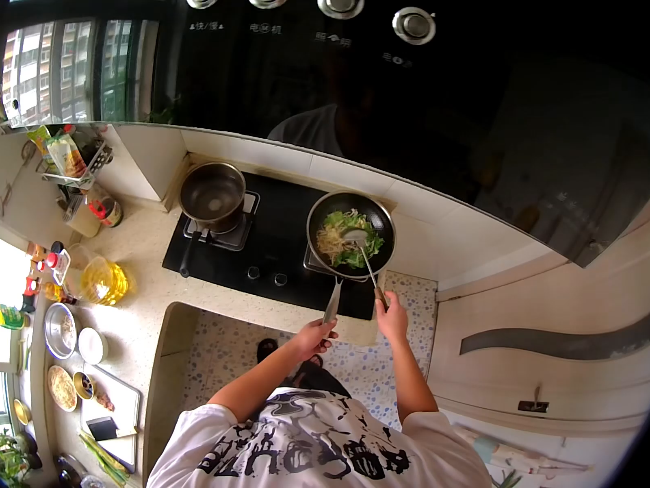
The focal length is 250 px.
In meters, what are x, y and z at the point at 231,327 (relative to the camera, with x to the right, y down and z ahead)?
(-0.572, 0.527, 1.430)

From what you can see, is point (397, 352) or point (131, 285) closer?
point (397, 352)

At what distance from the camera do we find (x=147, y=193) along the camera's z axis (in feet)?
2.304

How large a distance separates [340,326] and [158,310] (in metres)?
0.632

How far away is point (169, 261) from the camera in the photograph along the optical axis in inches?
29.75

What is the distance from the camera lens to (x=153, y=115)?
1028 millimetres

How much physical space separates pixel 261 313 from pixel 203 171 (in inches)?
20.22

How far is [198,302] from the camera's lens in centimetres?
74.1

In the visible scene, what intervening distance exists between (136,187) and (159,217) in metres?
0.176

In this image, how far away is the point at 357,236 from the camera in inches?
31.41

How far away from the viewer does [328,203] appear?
83.2cm

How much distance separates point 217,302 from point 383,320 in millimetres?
523

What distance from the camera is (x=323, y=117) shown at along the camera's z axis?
433mm

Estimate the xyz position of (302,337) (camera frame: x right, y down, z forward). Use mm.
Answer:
(-49, 219, 557)

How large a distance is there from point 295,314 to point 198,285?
1.124ft

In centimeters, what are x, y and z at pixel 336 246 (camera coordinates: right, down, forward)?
(3.7, 0.8, 81.0)

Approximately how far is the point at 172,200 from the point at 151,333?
507 mm

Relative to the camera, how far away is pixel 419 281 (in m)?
1.935

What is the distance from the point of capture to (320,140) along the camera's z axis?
1.408 ft
